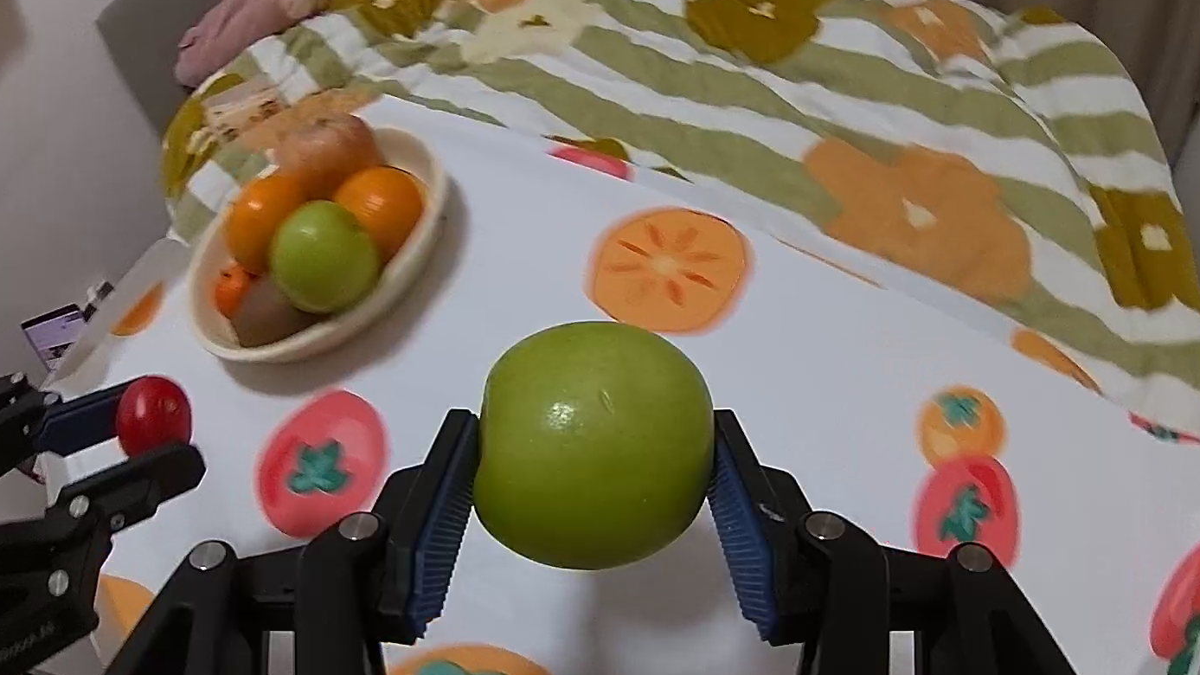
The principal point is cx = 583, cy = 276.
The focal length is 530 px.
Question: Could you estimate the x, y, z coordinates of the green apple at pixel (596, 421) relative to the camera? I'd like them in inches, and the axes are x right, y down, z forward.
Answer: (0.1, 0.9, 3.5)

